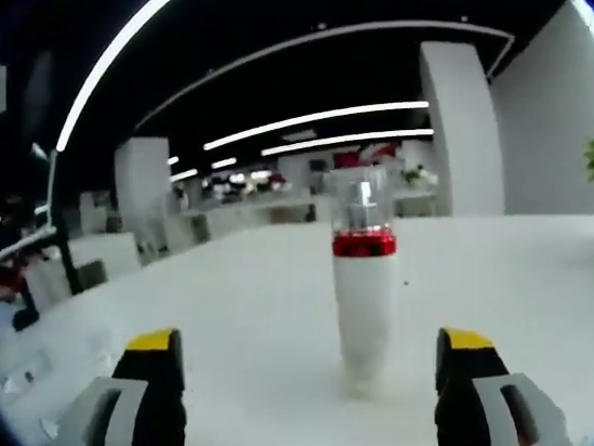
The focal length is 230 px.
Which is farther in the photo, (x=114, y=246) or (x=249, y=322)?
(x=114, y=246)

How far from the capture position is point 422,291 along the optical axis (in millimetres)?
302

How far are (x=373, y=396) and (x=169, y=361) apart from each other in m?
0.156

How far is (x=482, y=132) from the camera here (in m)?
1.852

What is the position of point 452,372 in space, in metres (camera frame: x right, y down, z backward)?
(0.056, 0.054, -0.055)

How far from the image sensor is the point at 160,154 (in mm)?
3676

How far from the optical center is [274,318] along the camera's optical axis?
291 mm

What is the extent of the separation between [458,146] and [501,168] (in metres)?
0.667

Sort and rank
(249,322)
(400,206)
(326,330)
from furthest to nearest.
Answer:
1. (400,206)
2. (249,322)
3. (326,330)

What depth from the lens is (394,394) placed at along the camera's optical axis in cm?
13.4

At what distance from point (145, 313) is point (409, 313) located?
1.364 ft

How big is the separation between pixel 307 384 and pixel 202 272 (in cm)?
44.3

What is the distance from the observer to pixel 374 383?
0.496 feet

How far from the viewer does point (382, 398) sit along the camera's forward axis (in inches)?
5.21

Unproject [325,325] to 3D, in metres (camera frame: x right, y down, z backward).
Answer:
(0.034, 0.126, -0.262)

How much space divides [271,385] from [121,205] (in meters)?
4.648

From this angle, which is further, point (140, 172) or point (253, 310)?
point (140, 172)

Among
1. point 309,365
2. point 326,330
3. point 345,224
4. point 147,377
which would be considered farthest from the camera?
point 326,330

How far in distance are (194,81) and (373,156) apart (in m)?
3.363

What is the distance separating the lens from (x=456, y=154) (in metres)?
2.046

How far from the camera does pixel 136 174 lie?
331.7 centimetres

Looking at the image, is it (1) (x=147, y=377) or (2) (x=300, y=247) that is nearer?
(1) (x=147, y=377)

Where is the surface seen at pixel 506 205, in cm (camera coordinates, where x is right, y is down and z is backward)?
(265.7, -26.8, -200.9)
